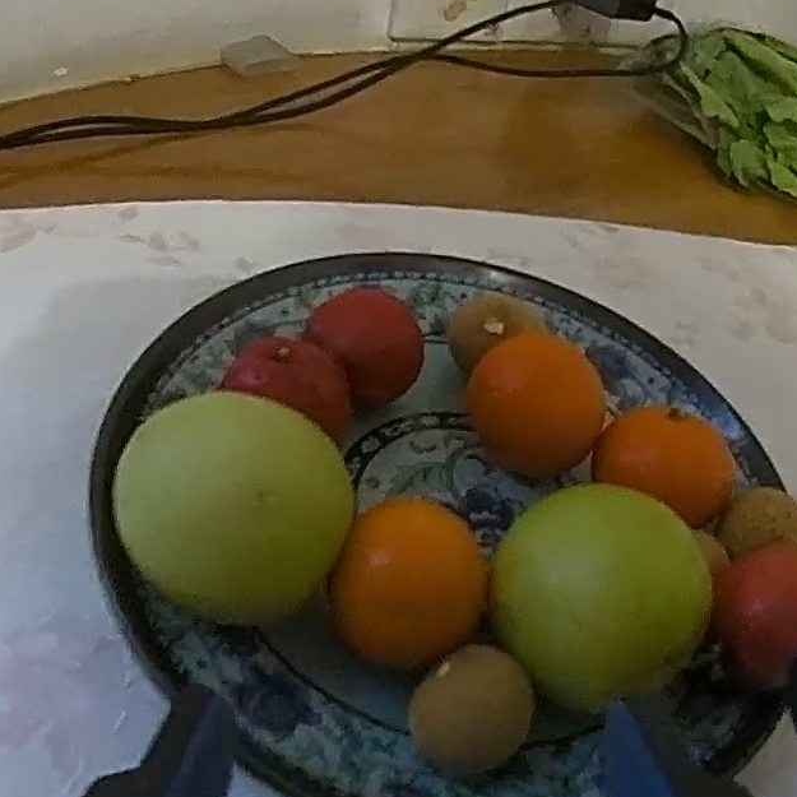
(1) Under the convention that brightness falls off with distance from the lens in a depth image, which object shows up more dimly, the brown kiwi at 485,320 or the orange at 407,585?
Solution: The brown kiwi.
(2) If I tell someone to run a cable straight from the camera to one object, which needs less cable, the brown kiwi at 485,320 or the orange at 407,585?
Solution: The orange.
